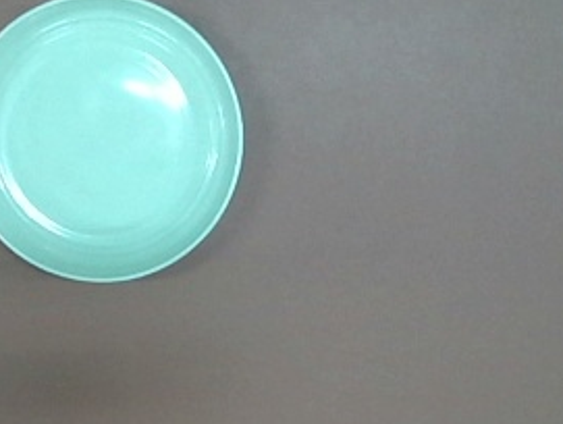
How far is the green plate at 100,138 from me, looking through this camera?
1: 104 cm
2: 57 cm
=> 2
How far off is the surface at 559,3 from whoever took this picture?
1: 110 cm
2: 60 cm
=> 2
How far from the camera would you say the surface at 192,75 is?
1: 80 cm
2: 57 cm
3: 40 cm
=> 2
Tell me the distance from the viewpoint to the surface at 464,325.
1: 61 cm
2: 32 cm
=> 1
